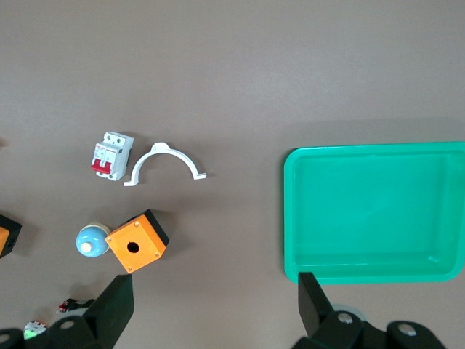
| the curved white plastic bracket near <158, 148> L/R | left |
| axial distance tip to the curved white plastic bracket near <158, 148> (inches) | 14 |
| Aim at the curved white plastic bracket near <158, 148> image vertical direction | up |
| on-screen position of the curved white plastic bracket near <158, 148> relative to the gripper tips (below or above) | above |
